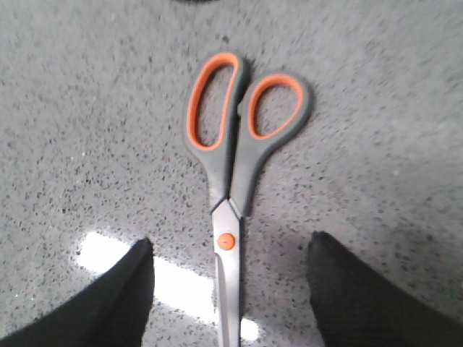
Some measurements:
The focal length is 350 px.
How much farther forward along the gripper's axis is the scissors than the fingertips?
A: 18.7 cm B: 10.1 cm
B
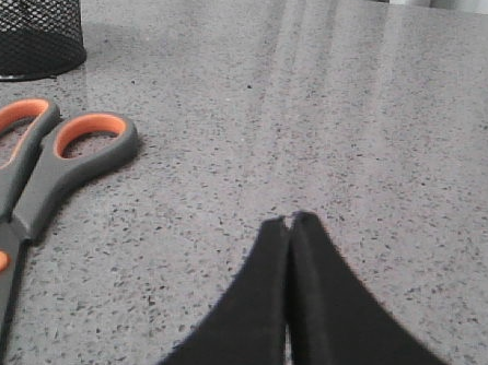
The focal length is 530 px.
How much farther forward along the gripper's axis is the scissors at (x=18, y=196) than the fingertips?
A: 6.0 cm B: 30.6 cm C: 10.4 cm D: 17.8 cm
C
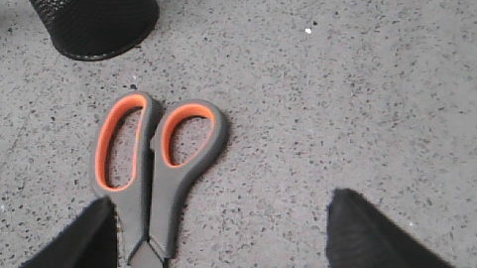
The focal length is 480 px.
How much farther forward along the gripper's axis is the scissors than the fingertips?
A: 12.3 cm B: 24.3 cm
A
